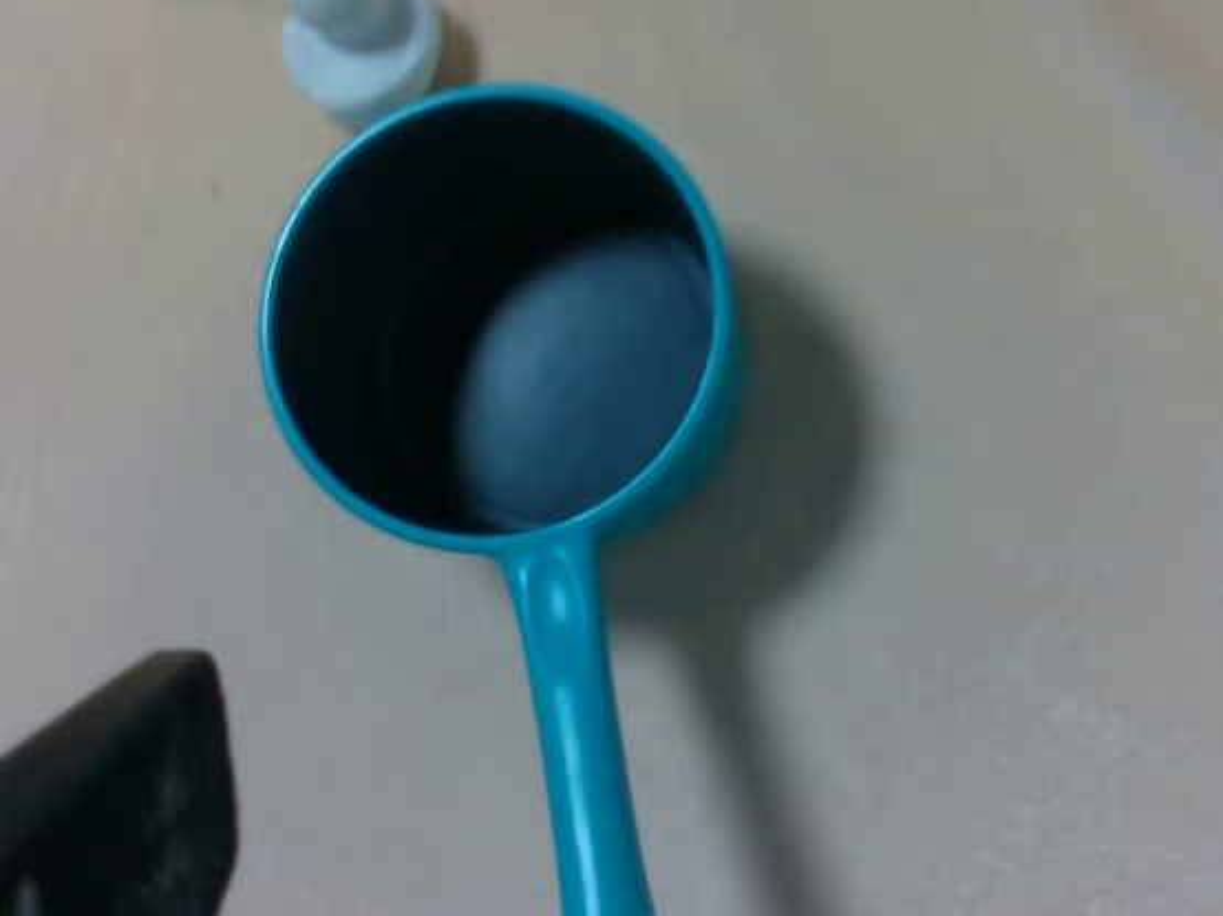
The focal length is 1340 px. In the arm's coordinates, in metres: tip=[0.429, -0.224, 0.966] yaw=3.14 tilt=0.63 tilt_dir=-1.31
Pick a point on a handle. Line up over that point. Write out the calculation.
Handle: at (577, 738)
Where the gripper would land: (859, 690)
Offset right in the image ≈ -0.053 m
Offset up in the image ≈ -0.008 m
Image right, in the arm's axes = (cos(yaw), sin(yaw)) = (cos(3.14), sin(3.14)) = (-1.000, 0.002)
Image up, in the arm's axes = (-sin(yaw), cos(yaw)) = (-0.002, -1.000)
Move = offset right × image right + offset up × image up = -0.053 × (-1.000, 0.002) + (-0.008) × (-0.002, -1.000) = (0.053, 0.008) m
Target = tip + move = (0.429, -0.224) + (0.053, 0.008) = (0.482, -0.216) m
Distance to move = √(0.053² + 0.008²) = 0.054 m
Lined up before moving (within 0.02 m)? 0.054 ≥ 0.02, so no
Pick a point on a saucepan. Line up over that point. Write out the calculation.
Saucepan: at (495, 307)
Where the gripper would land: (859, 690)
Offset right in the image ≈ -0.096 m
Offset up in the image ≈ 0.103 m
Image right, in the arm's axes = (cos(yaw), sin(yaw)) = (cos(3.14), sin(3.14)) = (-1.000, 0.002)
Image up, in the arm's axes = (-sin(yaw), cos(yaw)) = (-0.002, -1.000)
Move = offset right × image right + offset up × image up = -0.096 × (-1.000, 0.002) + 0.103 × (-0.002, -1.000) = (0.096, -0.103) m
Target = tip + move = (0.429, -0.224) + (0.096, -0.103) = (0.525, -0.327) m
Distance to move = √(0.096² + (-0.103)²) = 0.141 m
Lined up before moving (within 0.02 m)? 0.141 ≥ 0.02, so no
